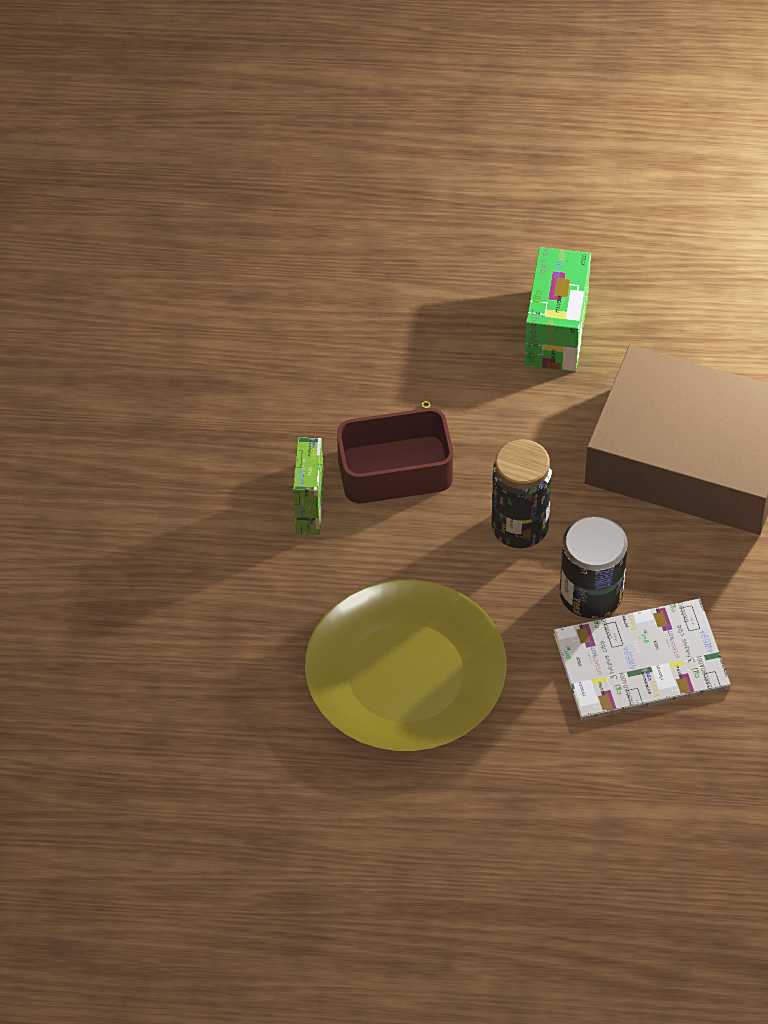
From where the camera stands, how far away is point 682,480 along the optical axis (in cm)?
353.4

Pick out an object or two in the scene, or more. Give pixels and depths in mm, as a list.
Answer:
- book (641, 659): 3459 mm
- jar (521, 494): 3463 mm

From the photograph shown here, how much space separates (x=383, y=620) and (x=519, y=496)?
0.704ft

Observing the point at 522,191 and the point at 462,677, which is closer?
the point at 462,677

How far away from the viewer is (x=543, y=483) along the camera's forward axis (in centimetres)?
346.8

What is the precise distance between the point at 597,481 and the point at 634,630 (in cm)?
21.1

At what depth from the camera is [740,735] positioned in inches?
134.33

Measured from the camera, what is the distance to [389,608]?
11.493ft

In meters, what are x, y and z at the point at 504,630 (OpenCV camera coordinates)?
(0.140, 0.137, 3.496)

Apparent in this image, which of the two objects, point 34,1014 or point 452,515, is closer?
point 34,1014

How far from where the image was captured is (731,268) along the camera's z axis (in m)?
3.797

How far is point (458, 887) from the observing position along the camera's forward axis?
3.308 m

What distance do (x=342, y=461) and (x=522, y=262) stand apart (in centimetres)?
41.5

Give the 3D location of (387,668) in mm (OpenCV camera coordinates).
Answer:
(4, 180, 3465)

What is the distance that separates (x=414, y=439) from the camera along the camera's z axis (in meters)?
3.650

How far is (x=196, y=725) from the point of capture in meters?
3.430

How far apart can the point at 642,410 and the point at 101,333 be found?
68.9cm

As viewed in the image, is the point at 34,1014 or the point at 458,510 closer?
the point at 34,1014
